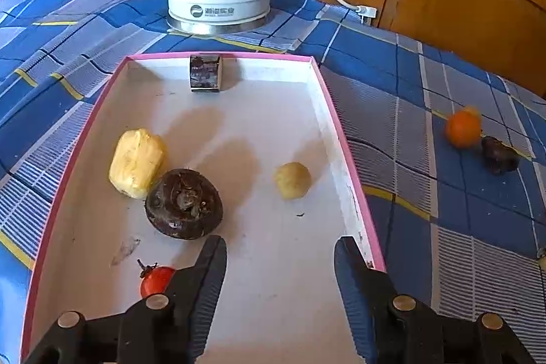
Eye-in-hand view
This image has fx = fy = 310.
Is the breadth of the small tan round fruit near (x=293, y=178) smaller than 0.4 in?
No.
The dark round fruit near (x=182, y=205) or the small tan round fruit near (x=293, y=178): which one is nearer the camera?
The dark round fruit.
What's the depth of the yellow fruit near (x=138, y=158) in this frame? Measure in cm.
18.2 cm.
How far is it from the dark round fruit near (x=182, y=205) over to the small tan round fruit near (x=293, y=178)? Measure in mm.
72 mm.
